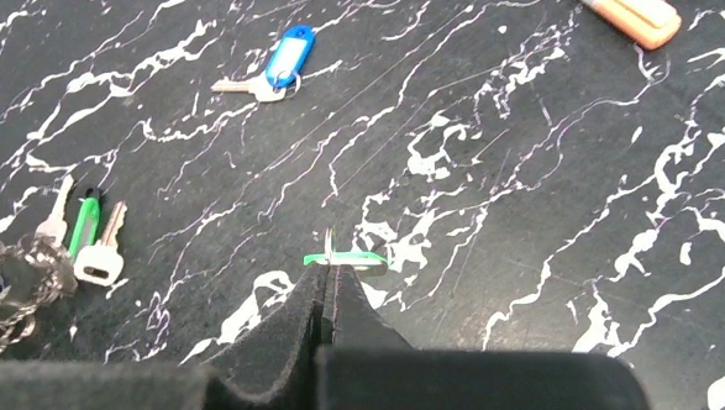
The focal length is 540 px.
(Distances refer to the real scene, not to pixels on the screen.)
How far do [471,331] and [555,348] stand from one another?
0.138ft

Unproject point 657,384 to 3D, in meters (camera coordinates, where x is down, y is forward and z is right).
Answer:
(0.083, 0.247, 0.137)

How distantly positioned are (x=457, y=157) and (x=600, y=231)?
0.085 meters

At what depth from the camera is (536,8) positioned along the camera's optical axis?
0.334 m

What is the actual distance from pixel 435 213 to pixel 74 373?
271mm

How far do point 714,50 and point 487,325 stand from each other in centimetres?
20.4

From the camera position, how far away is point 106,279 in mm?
314

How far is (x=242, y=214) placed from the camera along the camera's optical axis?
31.8cm

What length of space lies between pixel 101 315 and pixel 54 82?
0.185 metres

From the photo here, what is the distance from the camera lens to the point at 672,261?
10.47 inches

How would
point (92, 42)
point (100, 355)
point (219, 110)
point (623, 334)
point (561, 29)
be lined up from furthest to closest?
point (92, 42), point (219, 110), point (561, 29), point (100, 355), point (623, 334)

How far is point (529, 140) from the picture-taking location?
11.91 inches

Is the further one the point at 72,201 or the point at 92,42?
the point at 92,42

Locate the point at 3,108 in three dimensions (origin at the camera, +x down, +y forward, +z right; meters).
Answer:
(-0.071, 0.384, -0.262)

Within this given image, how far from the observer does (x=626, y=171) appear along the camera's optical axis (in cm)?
28.7

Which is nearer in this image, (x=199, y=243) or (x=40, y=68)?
(x=199, y=243)

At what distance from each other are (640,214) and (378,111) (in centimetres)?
15.5

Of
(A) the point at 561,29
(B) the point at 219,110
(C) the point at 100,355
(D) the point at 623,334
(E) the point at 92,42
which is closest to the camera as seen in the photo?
(D) the point at 623,334

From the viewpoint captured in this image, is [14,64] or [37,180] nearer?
[37,180]

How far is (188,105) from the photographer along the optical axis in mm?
354

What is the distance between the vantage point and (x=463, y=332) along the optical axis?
0.889ft

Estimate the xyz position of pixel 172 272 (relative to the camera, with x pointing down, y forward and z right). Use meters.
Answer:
(0.039, 0.312, -0.112)

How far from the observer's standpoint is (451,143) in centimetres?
31.0
